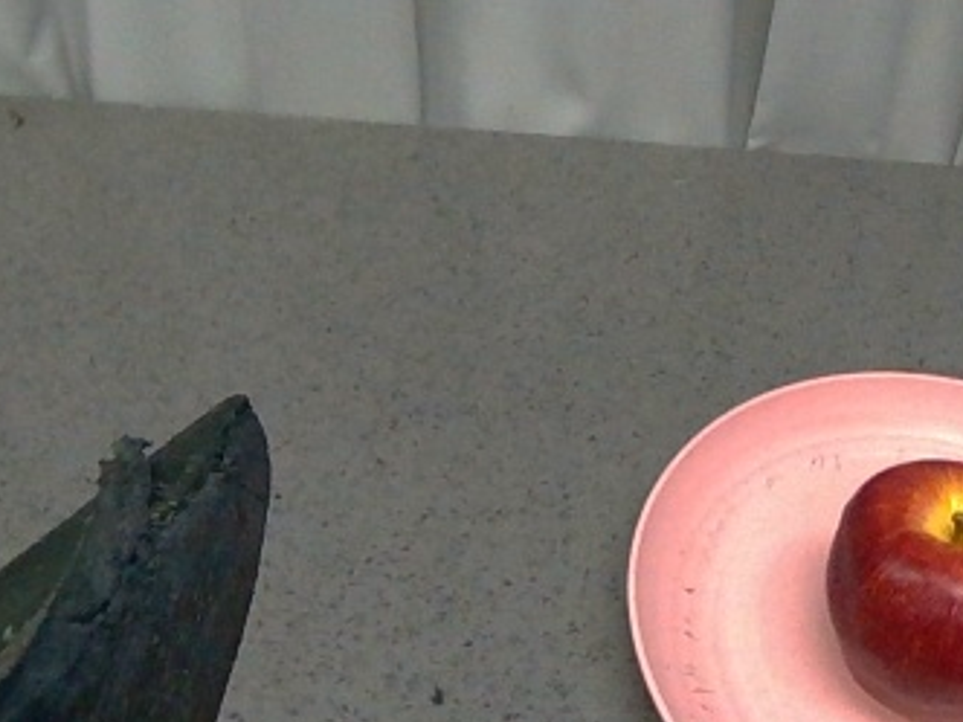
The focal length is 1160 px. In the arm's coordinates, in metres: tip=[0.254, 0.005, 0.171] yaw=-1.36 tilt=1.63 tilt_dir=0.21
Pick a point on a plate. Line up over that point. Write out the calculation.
Plate: pixel (749, 674)
Where the gripper would land: below the picture
Error right in the picture ≈ 0.037 m
Error up in the picture ≈ 0.202 m
Picture right, in the arm's axes = (cos(yaw), sin(yaw)) = (cos(-1.36), sin(-1.36)) = (0.209, -0.978)
Picture up, in the arm's axes = (-sin(yaw), cos(yaw)) = (0.978, 0.209)
Move = error right · picture right + error up · picture up = 0.037 · (0.209, -0.978) + 0.202 · (0.978, 0.209) = (0.205, 0.006) m
Goal = tip + move = (0.254, 0.005) + (0.205, 0.006) = (0.459, 0.011) m
Length of the move = √(0.205² + 0.006²) = 0.205 m
Lined up already (within 0.02 m)? 0.205 ≥ 0.02, so no
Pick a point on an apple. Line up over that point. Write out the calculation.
Apple: pixel (949, 592)
Where the gripper would land: below the picture
Error right in the picture ≈ 0.091 m
Error up in the picture ≈ 0.179 m
Picture right, in the arm's axes = (cos(yaw), sin(yaw)) = (cos(-1.36), sin(-1.36)) = (0.209, -0.978)
Picture up, in the arm's axes = (-sin(yaw), cos(yaw)) = (0.978, 0.209)
Move = error right · picture right + error up · picture up = 0.091 · (0.209, -0.978) + 0.179 · (0.978, 0.209) = (0.194, -0.052) m
Goal = tip + move = (0.254, 0.005) + (0.194, -0.052) = (0.448, -0.047) m
Length of the move = √(0.194² + (-0.052)²) = 0.201 m
Lined up already (within 0.02 m)? 0.201 ≥ 0.02, so no
